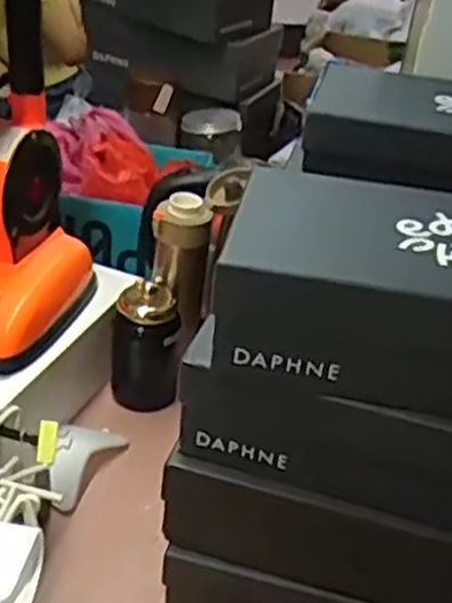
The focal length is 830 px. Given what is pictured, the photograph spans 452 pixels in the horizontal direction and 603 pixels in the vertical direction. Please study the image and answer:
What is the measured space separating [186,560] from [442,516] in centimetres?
22.0

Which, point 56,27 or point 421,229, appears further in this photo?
point 56,27

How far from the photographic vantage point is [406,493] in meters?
0.603

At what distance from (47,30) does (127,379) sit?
3.690 feet

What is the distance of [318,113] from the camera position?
2.605ft

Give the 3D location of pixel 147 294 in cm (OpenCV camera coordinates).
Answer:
(-8.6, -0.8, 91.3)

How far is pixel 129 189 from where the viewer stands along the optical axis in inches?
42.08

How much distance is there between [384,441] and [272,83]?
0.935 metres

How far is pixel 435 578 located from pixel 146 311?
423mm

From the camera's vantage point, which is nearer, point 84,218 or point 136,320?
point 136,320

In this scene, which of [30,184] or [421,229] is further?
[30,184]

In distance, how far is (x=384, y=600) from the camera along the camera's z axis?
0.661 metres

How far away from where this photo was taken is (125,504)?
0.839m

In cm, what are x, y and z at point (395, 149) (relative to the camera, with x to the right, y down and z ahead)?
(15.8, -14.2, 80.1)

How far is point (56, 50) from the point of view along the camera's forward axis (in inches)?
73.00

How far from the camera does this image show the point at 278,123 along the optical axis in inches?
56.83

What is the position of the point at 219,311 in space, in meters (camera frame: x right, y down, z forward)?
(-0.005, 0.007, 0.563)

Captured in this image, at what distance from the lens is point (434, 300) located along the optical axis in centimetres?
53.5

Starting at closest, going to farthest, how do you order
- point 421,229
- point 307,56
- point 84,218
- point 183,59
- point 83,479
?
1. point 421,229
2. point 83,479
3. point 84,218
4. point 183,59
5. point 307,56

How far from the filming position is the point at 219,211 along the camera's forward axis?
0.948m

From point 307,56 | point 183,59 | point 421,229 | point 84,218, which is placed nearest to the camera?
point 421,229

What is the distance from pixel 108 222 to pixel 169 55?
351 millimetres

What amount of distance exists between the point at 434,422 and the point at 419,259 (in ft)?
0.367
